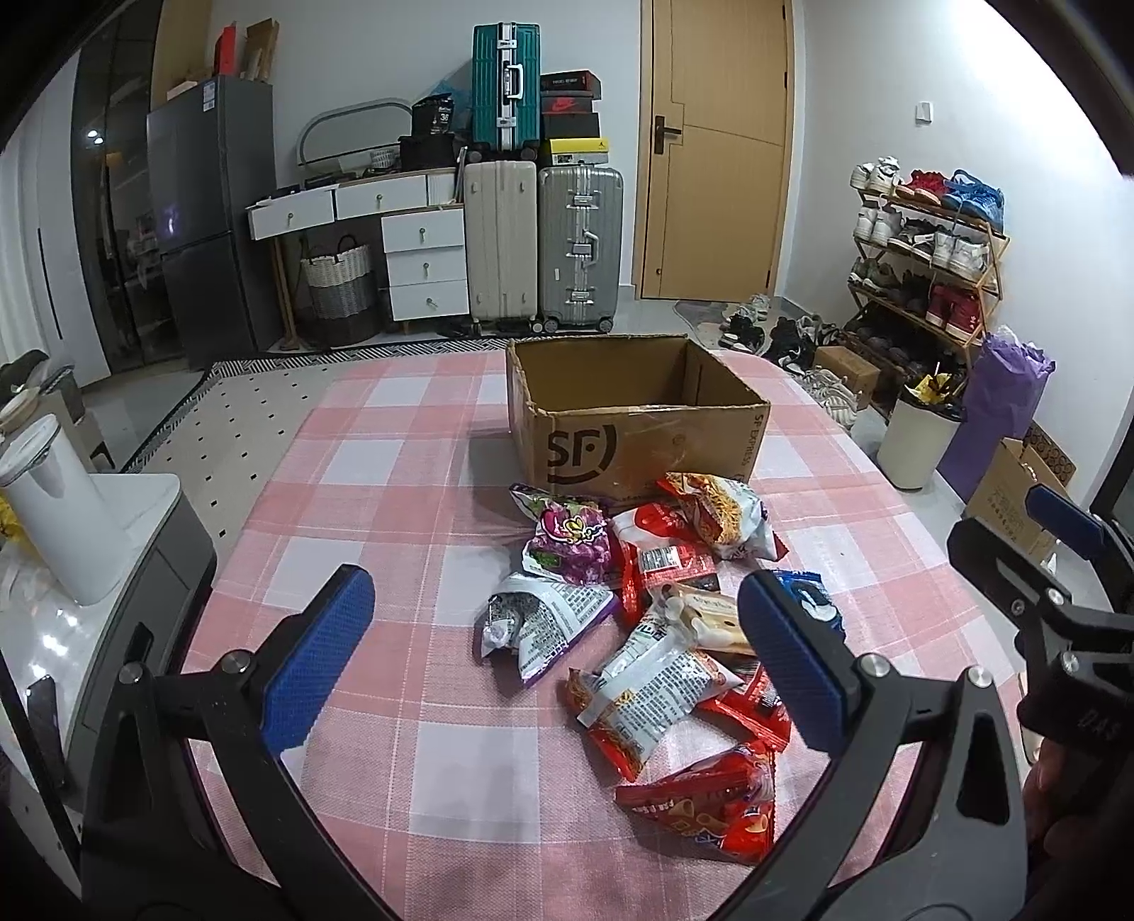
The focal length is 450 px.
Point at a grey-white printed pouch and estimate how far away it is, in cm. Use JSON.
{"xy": [542, 625], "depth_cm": 27.2}
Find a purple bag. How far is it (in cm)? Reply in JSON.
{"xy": [571, 541], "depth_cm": 34.4}
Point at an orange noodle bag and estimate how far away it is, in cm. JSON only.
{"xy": [724, 516], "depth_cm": 34.2}
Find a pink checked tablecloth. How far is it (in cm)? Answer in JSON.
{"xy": [397, 453], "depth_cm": 50.9}
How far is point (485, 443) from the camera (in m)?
0.526
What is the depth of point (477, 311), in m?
2.220
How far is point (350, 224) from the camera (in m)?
1.935
